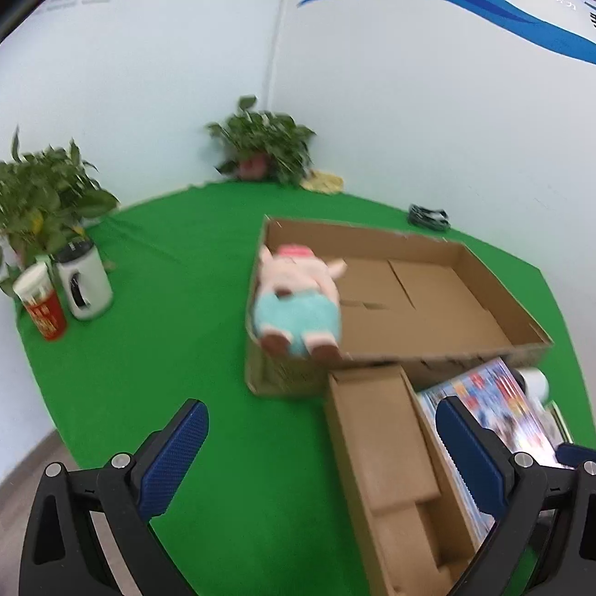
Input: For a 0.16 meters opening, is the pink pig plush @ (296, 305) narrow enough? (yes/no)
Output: Yes
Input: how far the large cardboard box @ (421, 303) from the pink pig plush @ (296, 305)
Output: About 28.7 centimeters apart.
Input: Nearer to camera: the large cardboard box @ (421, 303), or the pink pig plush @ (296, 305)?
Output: The pink pig plush, it seems.
